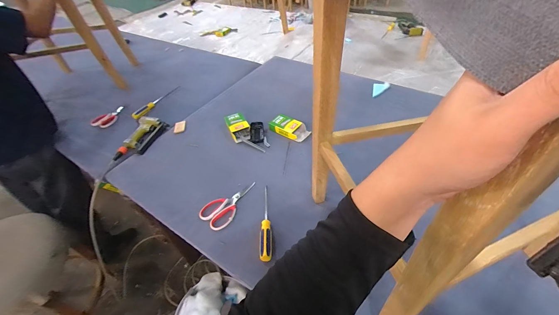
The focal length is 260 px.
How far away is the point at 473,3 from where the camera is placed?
163 mm

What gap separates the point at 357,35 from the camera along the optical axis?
2342mm

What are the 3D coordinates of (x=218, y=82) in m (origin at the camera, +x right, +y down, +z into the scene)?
(-0.349, -0.432, 1.504)

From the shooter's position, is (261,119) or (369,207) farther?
(261,119)

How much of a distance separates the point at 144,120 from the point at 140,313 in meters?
1.06

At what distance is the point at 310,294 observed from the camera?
259mm

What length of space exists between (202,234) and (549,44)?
777mm

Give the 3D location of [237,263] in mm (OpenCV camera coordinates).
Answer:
(-116, 294, 729)

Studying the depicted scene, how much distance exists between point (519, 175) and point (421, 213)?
7.5cm

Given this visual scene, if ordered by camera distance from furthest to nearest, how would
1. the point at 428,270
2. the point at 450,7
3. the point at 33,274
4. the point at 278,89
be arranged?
the point at 278,89
the point at 33,274
the point at 428,270
the point at 450,7

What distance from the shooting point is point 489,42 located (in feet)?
0.51

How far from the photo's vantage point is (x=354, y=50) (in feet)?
7.19

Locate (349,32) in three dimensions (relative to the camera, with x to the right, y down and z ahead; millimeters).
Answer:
(624, -1113, 2340)

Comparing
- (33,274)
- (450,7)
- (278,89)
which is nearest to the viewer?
(450,7)

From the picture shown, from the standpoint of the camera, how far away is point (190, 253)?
1623 millimetres

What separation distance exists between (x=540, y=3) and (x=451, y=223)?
0.18 metres

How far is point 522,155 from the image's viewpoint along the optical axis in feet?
0.56

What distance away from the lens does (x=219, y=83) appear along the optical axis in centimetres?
150.4

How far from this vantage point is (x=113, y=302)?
1521 mm

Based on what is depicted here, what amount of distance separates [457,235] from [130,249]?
1.71 meters

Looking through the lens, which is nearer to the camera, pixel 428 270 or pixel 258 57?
pixel 428 270

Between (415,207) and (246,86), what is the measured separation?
1133 mm
